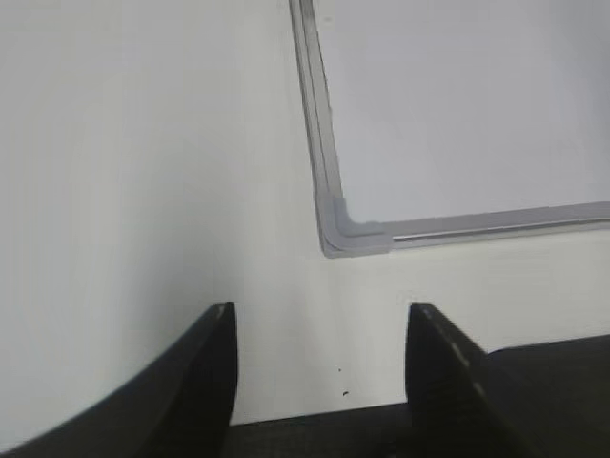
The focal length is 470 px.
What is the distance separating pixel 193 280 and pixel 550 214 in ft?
0.866

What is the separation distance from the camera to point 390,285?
33.3 cm

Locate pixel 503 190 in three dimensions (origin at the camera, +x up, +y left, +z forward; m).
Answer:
(0.017, -0.150, 0.356)

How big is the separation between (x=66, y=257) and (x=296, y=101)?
209 millimetres

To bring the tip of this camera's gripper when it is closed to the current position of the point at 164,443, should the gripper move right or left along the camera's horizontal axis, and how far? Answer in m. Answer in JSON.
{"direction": "left", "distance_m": 0.023}

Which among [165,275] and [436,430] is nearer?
[436,430]

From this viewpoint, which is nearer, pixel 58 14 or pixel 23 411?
pixel 23 411

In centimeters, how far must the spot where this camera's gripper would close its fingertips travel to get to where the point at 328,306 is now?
20.9

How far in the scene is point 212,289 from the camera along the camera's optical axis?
32.8 centimetres

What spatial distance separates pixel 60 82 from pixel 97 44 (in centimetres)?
4.6

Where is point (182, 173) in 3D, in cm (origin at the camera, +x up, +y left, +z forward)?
(3.1, 9.4, 35.9)

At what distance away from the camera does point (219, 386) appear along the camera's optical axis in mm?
102

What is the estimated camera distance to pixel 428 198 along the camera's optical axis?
0.352 metres

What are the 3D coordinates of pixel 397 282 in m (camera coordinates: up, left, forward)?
(-0.049, -0.066, 0.334)

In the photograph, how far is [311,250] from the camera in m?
0.340

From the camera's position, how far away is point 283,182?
359 mm

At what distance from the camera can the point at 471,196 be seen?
0.354m

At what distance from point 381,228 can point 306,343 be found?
98 mm

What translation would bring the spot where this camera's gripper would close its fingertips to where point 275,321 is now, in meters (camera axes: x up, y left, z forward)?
(-0.038, 0.023, 0.202)

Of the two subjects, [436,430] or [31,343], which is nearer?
[436,430]

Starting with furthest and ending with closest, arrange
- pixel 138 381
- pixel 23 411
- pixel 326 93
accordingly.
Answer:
pixel 326 93, pixel 23 411, pixel 138 381

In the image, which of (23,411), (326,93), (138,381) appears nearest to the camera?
(138,381)

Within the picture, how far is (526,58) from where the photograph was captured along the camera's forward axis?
0.400 m

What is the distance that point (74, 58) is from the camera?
0.393m

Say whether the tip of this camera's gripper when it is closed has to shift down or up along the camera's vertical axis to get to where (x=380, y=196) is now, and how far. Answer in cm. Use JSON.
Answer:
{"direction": "up", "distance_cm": 4.8}

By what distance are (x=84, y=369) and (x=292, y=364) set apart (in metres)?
0.135

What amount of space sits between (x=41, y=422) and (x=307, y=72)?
312 millimetres
